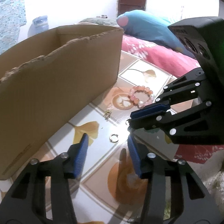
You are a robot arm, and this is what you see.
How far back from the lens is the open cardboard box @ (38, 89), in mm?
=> 89 millimeters or so.
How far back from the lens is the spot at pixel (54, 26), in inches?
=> Estimated at 48.4 inches.
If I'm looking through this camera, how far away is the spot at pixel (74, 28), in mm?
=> About 177 millimeters.
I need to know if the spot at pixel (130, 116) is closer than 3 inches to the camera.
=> no
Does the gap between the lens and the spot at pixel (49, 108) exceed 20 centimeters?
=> no
